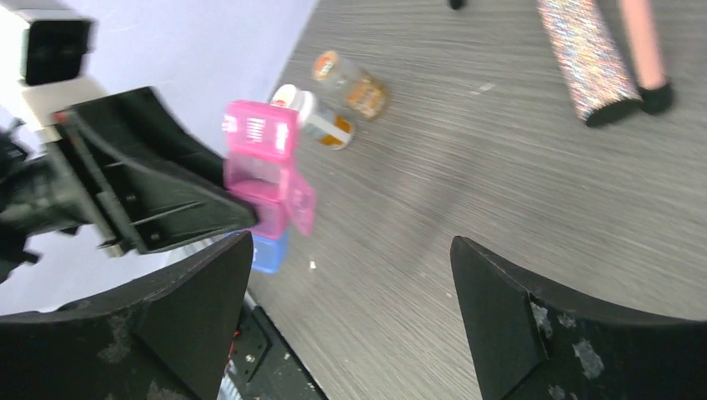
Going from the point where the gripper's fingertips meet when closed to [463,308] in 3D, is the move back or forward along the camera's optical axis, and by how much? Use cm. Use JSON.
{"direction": "back", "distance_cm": 1.9}

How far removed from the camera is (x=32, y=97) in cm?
20.8

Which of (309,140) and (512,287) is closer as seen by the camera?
(512,287)

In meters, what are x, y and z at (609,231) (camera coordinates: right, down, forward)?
(0.190, 0.022, 0.267)

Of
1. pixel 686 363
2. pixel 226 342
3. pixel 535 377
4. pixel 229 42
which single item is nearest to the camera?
pixel 686 363

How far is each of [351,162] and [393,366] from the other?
9.89 inches

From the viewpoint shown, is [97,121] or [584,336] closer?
[584,336]

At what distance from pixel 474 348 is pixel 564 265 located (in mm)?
204

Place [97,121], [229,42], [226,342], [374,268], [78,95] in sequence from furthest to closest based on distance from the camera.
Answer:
[229,42]
[374,268]
[78,95]
[97,121]
[226,342]

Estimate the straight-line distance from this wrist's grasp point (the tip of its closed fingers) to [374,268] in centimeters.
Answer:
26.2

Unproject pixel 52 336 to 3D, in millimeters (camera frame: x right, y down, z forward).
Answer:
(-44, 20, 52)

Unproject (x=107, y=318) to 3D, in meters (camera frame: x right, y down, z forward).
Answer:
(-0.045, 0.021, 0.064)

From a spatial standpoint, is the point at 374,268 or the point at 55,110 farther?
the point at 374,268

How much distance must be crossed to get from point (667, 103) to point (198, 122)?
693 mm

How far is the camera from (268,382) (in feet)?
1.504

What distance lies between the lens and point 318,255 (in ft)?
1.545

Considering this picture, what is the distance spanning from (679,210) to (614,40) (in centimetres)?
15.2

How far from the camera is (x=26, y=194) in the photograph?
245 mm

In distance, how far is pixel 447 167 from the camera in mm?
378

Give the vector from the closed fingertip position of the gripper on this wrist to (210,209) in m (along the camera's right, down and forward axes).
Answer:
(-0.089, -0.012, 0.079)

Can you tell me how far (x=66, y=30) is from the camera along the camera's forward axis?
212mm

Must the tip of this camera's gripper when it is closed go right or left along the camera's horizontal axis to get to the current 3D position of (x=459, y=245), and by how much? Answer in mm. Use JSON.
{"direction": "right", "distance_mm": 42}

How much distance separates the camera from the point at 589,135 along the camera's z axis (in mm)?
295

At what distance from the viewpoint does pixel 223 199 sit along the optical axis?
22.3 centimetres

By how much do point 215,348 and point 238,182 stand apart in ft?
0.432

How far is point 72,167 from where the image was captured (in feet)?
0.705

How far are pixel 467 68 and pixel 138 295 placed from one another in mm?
397
